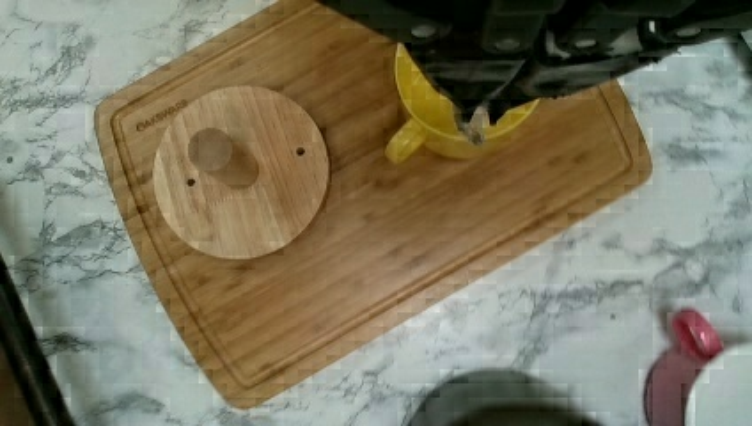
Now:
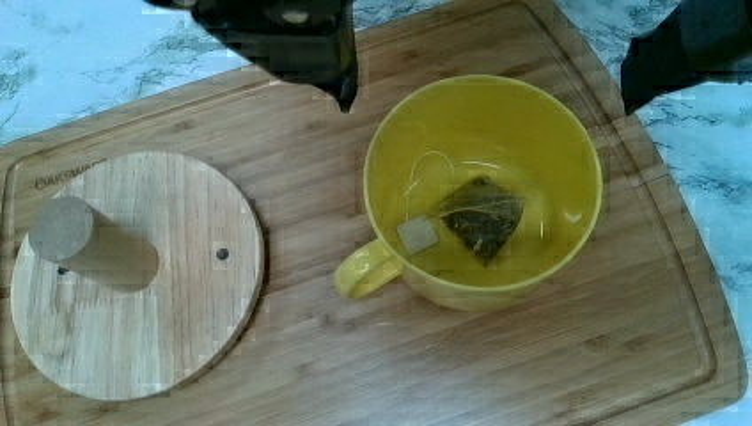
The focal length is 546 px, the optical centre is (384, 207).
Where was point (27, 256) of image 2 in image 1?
[159, 178]
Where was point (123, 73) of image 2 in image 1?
[167, 28]
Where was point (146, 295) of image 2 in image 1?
[256, 188]
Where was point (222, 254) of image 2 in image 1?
[300, 151]
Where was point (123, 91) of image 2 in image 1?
[172, 43]
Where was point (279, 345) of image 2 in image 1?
[349, 204]
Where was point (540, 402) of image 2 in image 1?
[524, 205]
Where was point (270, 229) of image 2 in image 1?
[323, 129]
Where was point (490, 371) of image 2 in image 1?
[490, 193]
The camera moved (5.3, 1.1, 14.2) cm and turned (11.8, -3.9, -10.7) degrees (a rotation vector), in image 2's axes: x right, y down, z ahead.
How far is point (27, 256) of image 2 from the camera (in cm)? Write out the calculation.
Match in image 1: (159, 178)
Lens distortion: small
Without the rotation = (159, 178) rotated by (-11.8, 3.9, 10.7) degrees = (199, 253)
Shift in x = 199 - 27 = 172 px
Pixels from centre = 199 - 384 = -185 px
Depth = (focal length * move right - pixels from centre * move ahead) / shift = (546 * 5.3 - (-185) * 14.2) / 172 = (2893.8 - (-2627)) / 172 = 5520.8 / 172 = 32.1 cm
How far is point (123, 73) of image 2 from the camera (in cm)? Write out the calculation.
Match in image 1: (167, 28)
Lens distortion: small
Without the rotation = (167, 28) rotated by (-11.8, 3.9, 10.7) degrees = (242, 118)
Shift in x = 242 - 123 = 119 px
Pixels from centre = 242 - 384 = -142 px
Depth = (focal length * move right - pixels from centre * move ahead) / shift = (546 * 5.3 - (-142) * 14.2) / 119 = (2893.8 - (-2016.4)) / 119 = 4910.2 / 119 = 41.3 cm
